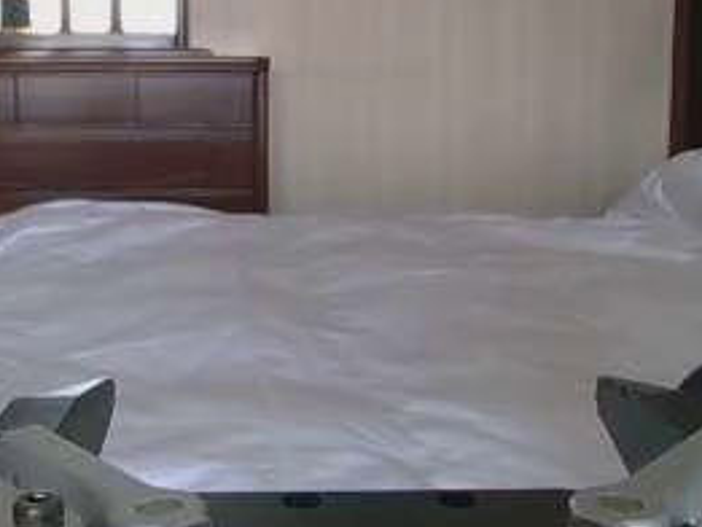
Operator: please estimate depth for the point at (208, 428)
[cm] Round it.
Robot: Depth: 75 centimetres.
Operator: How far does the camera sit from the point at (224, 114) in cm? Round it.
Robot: Roughly 321 centimetres.
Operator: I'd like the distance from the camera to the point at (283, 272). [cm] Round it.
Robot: Depth: 128 centimetres.
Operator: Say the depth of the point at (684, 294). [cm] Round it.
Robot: 117 centimetres from the camera.
